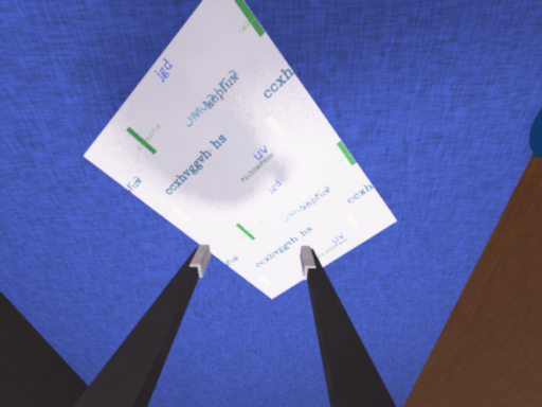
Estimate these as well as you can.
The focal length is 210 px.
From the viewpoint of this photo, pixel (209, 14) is 0.170 metres away.
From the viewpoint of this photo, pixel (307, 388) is 0.461 metres away.
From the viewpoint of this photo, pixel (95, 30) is 0.172 metres away.
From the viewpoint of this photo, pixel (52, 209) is 0.244 metres away.
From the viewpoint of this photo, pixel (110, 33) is 0.173 metres away.
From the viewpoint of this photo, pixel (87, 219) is 0.252 metres away.
